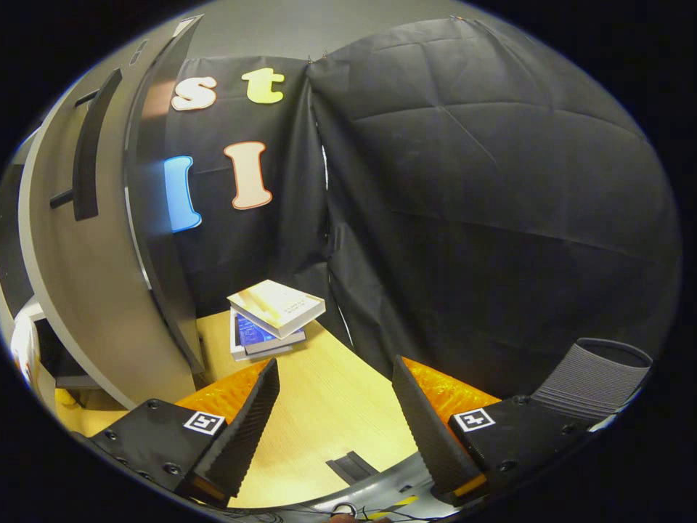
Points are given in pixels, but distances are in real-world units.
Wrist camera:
Q1. Between the spot at [450, 265] and the spot at [341, 239], what's the distance? No need to be exact.
A1. I get 44 cm.

Q2. If I'm looking through this camera, how far away is the spot at [508, 224]? No need to be exact.
A2. The camera is 44 cm from the spot at [508, 224].

Q3. From the camera, how far is the spot at [450, 265]? No need to be exact.
A3. 59 cm.

Q4. Depth to the spot at [341, 239], please. No need to be exact.
A4. Estimated at 89 cm.

Q5. In terms of distance from the camera, does the spot at [303, 245] exceed the spot at [376, 200]? Reply YES or NO.
A5. YES

Q6. please estimate depth for the spot at [225, 131]
No need to be exact.
A6. Close to 61 cm.

Q7. Camera distance of the spot at [188, 303]? No need to be exact.
A7. Roughly 44 cm.

Q8. Measure how far the spot at [303, 245] and the spot at [508, 224] are from each other. No need to be exact.
A8. Around 72 cm, point to point.

